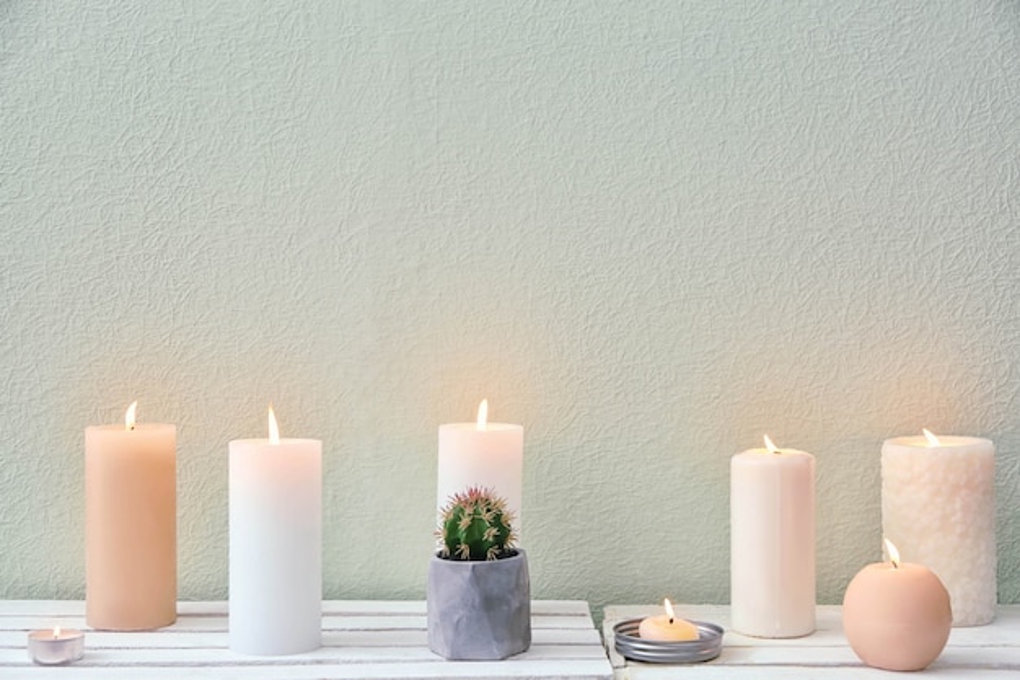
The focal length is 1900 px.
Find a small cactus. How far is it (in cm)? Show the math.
Position in the image: (476, 527)
Edge pixels: (435, 532), (512, 521)
Apparent span = sqrt((512 - 435)^2 + (532 - 521)^2) = 78 px
True span ≈ 5.4 cm
Depth = focal length * true span / apparent span = 1900 * 5.4 / 78 = 131.5 cm
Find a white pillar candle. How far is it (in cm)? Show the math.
Position in the image: (276, 543)
Edge pixels: (272, 416), (272, 654)
Apparent span = 654 - 416 = 238 px
True span ≈ 17.0 cm
Depth = focal length * true span / apparent span = 1900 * 17.0 / 238 = 135.7 cm
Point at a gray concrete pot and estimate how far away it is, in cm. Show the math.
Position in the image: (479, 607)
Edge pixels: (429, 630), (530, 586)
Apparent span = sqrt((530 - 429)^2 + (630 - 586)^2) = 110 px
True span ≈ 7.6 cm
Depth = focal length * true span / apparent span = 1900 * 7.6 / 110 = 131.3 cm
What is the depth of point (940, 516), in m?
1.421
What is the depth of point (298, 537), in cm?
136.0
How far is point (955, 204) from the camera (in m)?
1.510
